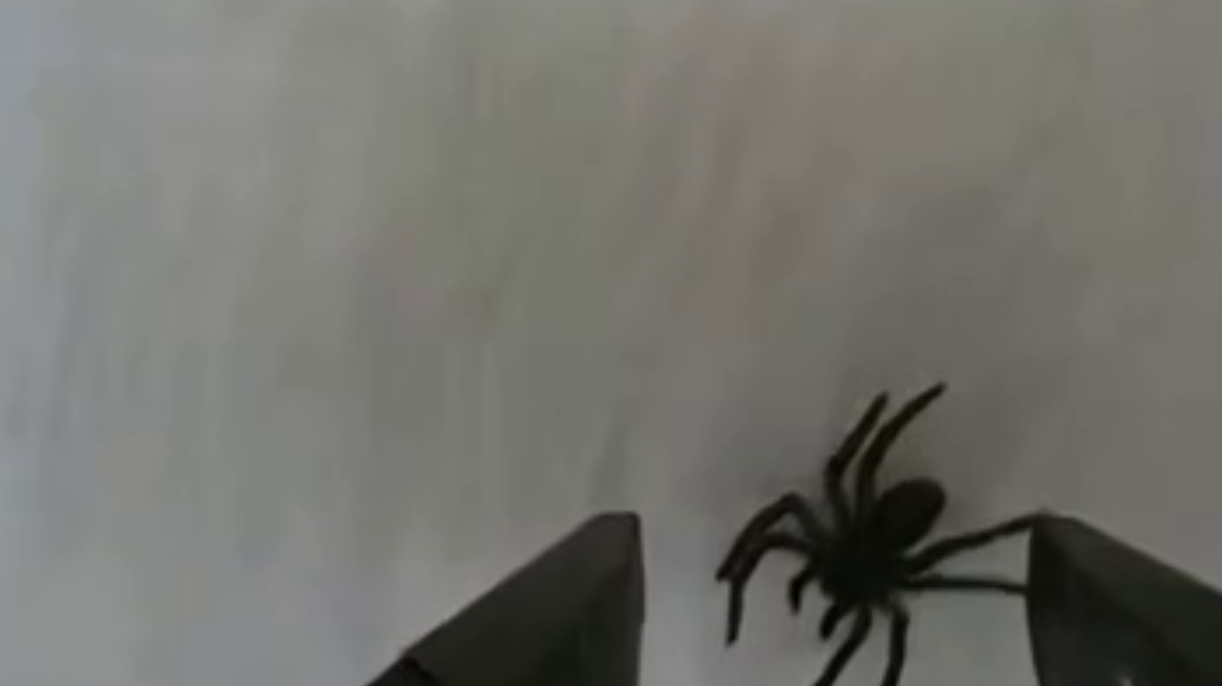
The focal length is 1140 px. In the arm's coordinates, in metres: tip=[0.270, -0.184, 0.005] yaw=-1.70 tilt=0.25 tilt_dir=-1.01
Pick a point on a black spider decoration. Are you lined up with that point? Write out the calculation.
Black spider decoration: at (873, 551)
Going straight down, the gripper lands at: (815, 535)
Error right in the image: about 0.006 m
Error up in the image: about -0.002 m
Image right, in the arm's axes = (cos(yaw), sin(yaw)) = (cos(-1.70), sin(-1.70)) = (-0.129, -0.992)
Image up, in the arm's axes = (-sin(yaw), cos(yaw)) = (0.992, -0.129)
Move = error right * image right + error up * image up = 0.006 * (-0.129, -0.992) + (-0.002) * (0.992, -0.129) = (-0.003, -0.006) m
New position = tip + move = (0.270, -0.184) + (-0.003, -0.006) = (0.267, -0.190) m
Distance to move = sqrt((-0.003)^2 + (-0.006)^2) = 0.007 m
Lined up (within 0.02 m)? 0.007 < 0.02, so yes
